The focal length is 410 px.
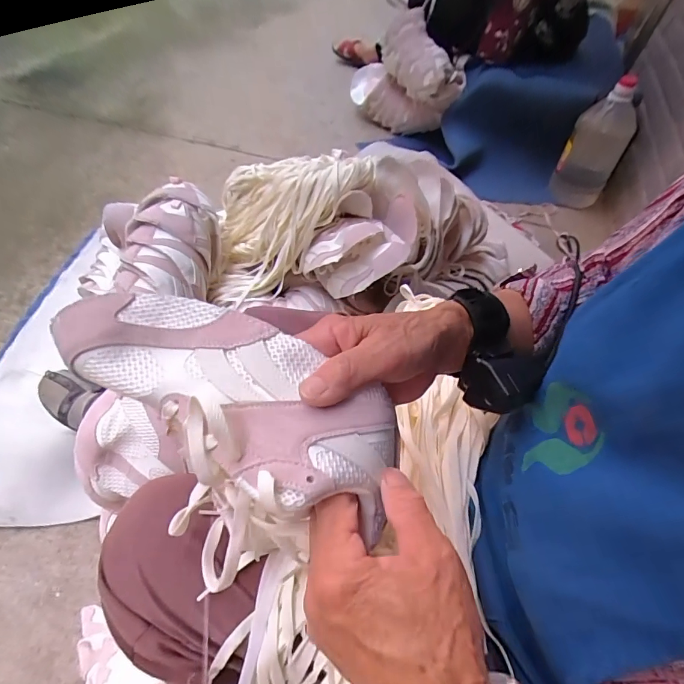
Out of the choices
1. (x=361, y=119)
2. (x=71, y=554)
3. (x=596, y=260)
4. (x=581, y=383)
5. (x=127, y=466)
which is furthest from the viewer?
(x=361, y=119)

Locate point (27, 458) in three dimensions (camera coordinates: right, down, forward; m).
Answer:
(-0.549, 0.204, 0.717)

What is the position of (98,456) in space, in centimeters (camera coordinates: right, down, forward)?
(-23.1, 10.9, 39.0)

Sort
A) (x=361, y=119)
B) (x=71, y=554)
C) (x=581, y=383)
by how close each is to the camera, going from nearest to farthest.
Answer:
1. (x=581, y=383)
2. (x=71, y=554)
3. (x=361, y=119)

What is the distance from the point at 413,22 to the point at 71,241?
4.406 feet

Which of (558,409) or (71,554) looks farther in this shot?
(71,554)

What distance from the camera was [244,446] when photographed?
216 millimetres

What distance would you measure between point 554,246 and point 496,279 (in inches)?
18.34

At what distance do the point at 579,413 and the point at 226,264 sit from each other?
74.7 cm

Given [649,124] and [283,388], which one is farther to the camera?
[649,124]

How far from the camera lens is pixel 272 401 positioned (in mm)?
226

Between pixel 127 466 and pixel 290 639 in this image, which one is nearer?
pixel 290 639

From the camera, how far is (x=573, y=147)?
1.284 meters

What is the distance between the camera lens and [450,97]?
1.422 meters

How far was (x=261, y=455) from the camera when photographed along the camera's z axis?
0.213 m

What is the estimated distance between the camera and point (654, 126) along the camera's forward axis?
1327 mm

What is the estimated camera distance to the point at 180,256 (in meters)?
0.732

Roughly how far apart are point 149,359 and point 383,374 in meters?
0.142

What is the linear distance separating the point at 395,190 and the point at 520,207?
2.484ft

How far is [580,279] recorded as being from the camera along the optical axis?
339mm

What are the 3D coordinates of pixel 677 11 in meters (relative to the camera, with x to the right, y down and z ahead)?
(1.158, -1.143, 1.419)

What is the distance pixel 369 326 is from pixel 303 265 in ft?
1.881

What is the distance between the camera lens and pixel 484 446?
1.163 feet
